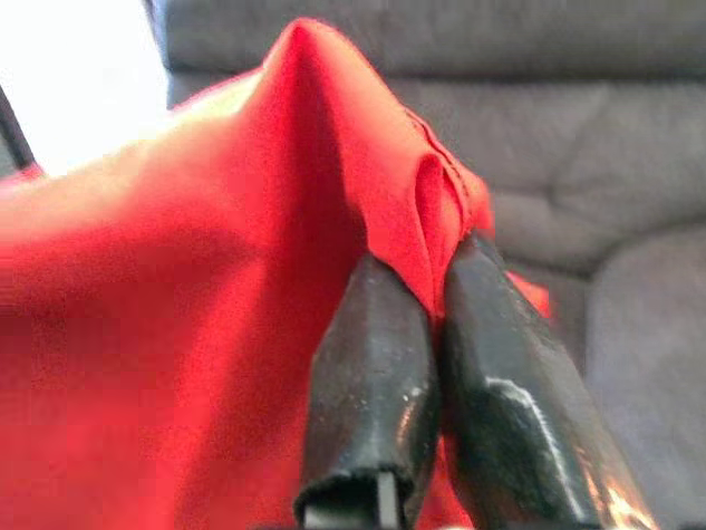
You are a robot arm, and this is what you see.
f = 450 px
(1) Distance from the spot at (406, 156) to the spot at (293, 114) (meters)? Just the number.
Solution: 0.029
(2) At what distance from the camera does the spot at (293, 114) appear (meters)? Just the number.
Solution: 0.086
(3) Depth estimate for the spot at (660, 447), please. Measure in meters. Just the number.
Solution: 0.383
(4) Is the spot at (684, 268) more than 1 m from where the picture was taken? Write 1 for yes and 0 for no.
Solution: 0
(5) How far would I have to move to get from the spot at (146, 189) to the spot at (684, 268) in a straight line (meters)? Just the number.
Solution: 0.666
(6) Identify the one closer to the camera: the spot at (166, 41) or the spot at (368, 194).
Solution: spot at (368, 194)
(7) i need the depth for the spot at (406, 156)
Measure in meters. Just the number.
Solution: 0.068
